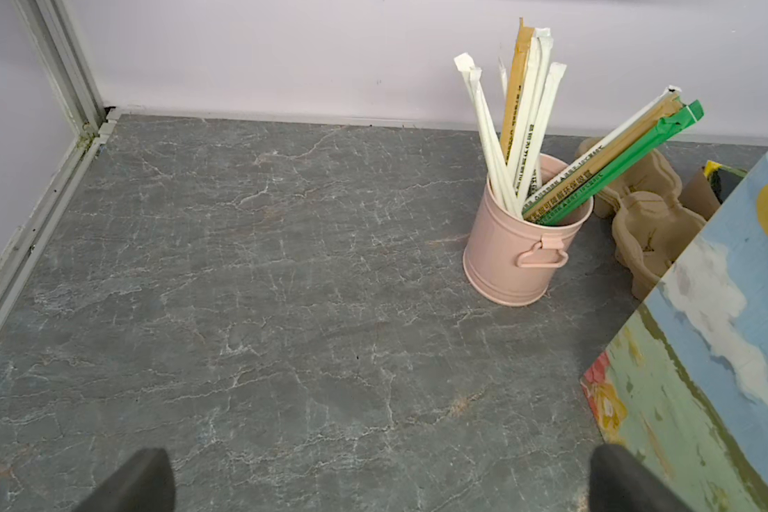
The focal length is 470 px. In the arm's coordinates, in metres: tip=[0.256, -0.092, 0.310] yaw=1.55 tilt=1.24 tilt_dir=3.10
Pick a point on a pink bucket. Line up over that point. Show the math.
Pink bucket: pixel (513, 252)
Spot straight below the gripper: below the image
Offset right in the image ≈ 0.150 m
Offset up in the image ≈ 0.240 m
Image right, in the arm's axes = (cos(yaw), sin(yaw)) = (cos(1.55), sin(1.55)) = (0.021, 1.000)
Image up, in the arm's axes = (-sin(yaw), cos(yaw)) = (-1.000, 0.021)
Move = offset right × image right + offset up × image up = 0.150 × (0.021, 1.000) + 0.240 × (-1.000, 0.021) = (-0.237, 0.155) m
New position = tip + move = (0.256, -0.092) + (-0.237, 0.155) = (0.019, 0.063) m
Length of the move = √((-0.237)² + 0.155²) = 0.283 m
Lined up before moving (within 0.02 m)? 0.283 ≥ 0.02, so no
